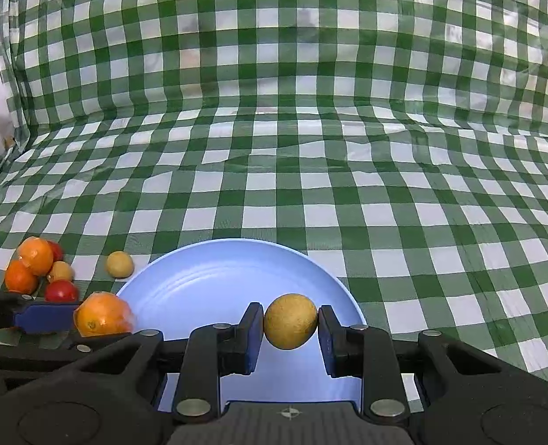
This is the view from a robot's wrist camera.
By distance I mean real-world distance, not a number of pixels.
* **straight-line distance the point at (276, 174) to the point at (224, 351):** 31 cm
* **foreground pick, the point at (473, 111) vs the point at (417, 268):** the point at (417, 268)
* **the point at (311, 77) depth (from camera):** 50 cm
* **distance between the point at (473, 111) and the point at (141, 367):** 62 cm
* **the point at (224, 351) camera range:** 9 cm
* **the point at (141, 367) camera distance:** 7 cm
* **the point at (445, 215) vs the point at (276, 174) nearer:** the point at (445, 215)
